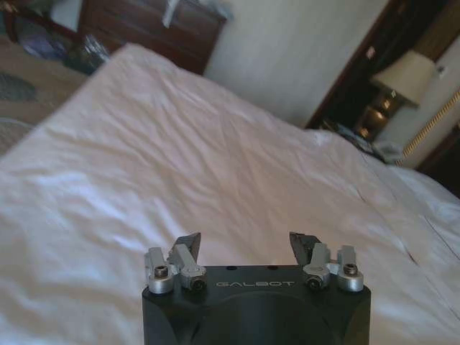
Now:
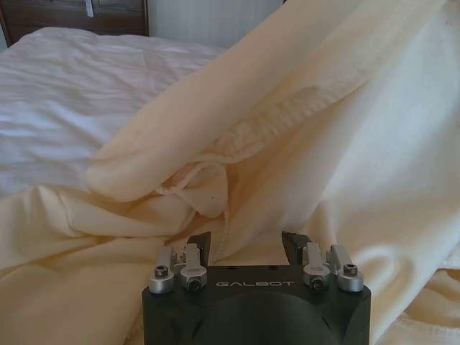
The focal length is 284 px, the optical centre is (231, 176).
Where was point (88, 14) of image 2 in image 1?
[164, 23]
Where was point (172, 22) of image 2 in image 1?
[231, 55]
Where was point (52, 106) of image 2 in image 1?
[159, 209]
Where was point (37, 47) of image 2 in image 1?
[129, 78]
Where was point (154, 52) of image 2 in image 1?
[227, 115]
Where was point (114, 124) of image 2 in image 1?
[212, 254]
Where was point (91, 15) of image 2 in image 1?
[167, 25]
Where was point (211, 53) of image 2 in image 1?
[273, 131]
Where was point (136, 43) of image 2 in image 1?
[211, 95]
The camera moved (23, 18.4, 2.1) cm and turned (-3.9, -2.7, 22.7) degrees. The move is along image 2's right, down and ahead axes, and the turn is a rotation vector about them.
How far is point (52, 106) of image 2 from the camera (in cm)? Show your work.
In image 1: (159, 209)
Lens distortion: small
Corrected for the turn = (159, 209) rotated by (3.9, 2.7, -22.7) degrees = (187, 212)
Shift in x = 187 - 52 = 135 px
Pixels from centre = 187 - 231 = -44 px
Depth = (focal length * move right - pixels from centre * move ahead) / shift = (284 * 23 - (-44) * 2.1) / 135 = (6532 - (-92.4)) / 135 = 6624.4 / 135 = 49.1 cm
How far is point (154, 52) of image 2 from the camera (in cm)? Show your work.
In image 1: (227, 115)
Lens distortion: small
Corrected for the turn = (227, 115) rotated by (3.9, 2.7, -22.7) degrees = (213, 99)
Shift in x = 213 - 154 = 59 px
Pixels from centre = 213 - 231 = -18 px
Depth = (focal length * move right - pixels from centre * move ahead) / shift = (284 * 23 - (-18) * 2.1) / 59 = (6532 - (-37.8)) / 59 = 6569.8 / 59 = 111.4 cm
